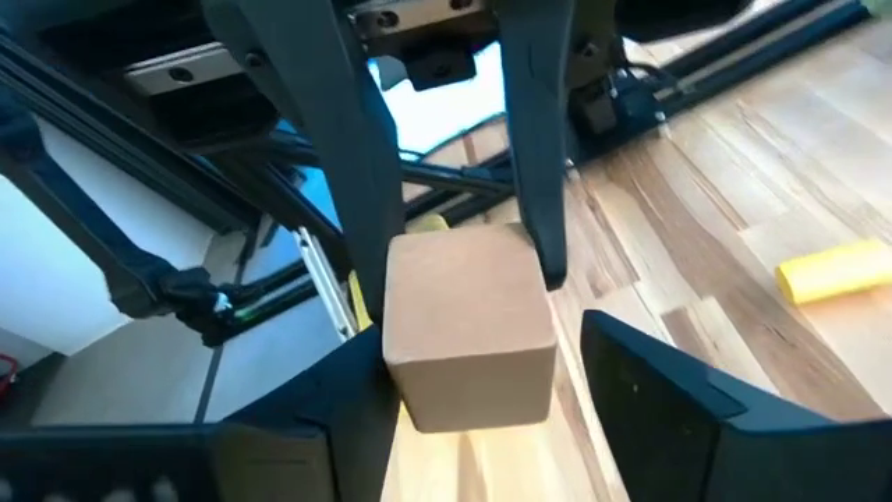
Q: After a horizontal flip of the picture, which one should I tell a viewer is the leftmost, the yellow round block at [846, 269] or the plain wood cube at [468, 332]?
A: the yellow round block
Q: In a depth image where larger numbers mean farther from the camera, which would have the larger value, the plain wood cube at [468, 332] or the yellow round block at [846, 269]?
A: the yellow round block
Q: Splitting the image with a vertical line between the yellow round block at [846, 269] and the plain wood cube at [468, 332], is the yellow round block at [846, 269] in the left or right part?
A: right
